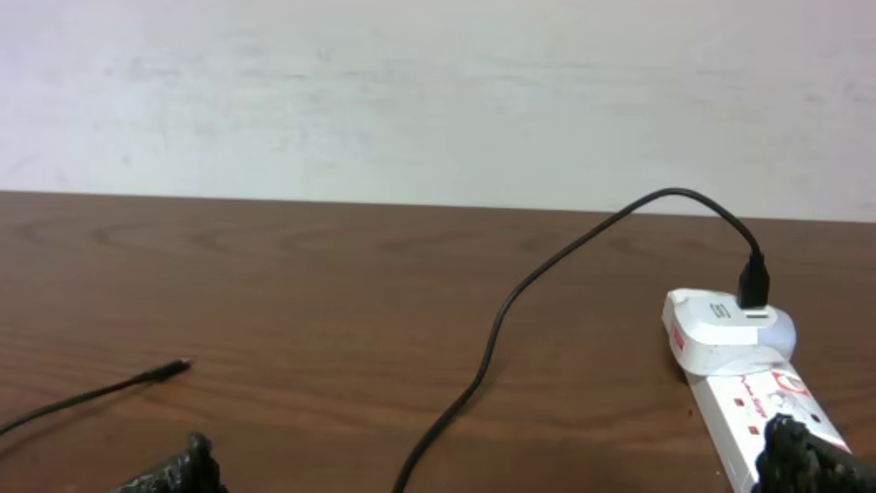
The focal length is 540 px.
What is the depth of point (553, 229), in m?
0.577
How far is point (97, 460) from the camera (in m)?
0.307
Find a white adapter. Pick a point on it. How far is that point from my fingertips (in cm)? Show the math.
Where the fingertips would meet: at (476, 490), depth ≈ 9.5 cm
White adapter: at (733, 343), depth ≈ 32.3 cm
Forward = object depth − fingertip depth = 32.3 − 9.5 = 22.8 cm
Right of the fingertips ≈ 15.3 cm
Down from the fingertips ≈ -0.4 cm
Straight-line distance = √(forward² + right² + down²) = √(22.8² + 15.3² + (-0.4)²) = 27.5 cm
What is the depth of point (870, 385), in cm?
36.9
